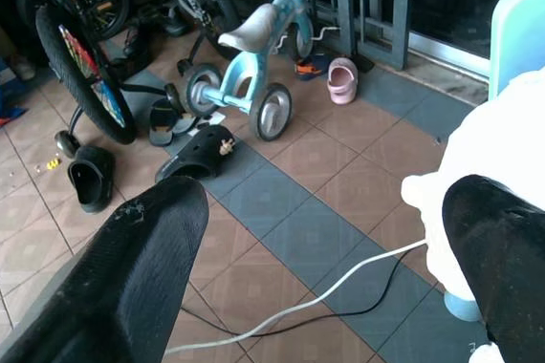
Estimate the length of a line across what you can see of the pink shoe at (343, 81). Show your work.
Actual span ≈ 9.2 cm
Edge pixels: (328, 81), (357, 81)
Apparent span = 357 - 328 = 29 px
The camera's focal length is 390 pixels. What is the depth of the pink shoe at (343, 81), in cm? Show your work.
Distance from the camera = focal length × actual span / apparent span = 390 × 9.2 / 29 = 123.7 cm
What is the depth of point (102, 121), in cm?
101.9
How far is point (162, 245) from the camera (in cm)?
7.0
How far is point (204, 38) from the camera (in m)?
1.481
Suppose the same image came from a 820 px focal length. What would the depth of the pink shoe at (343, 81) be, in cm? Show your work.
Distance from the camera = focal length × actual span / apparent span = 820 × 9.2 / 29 = 260.1 cm
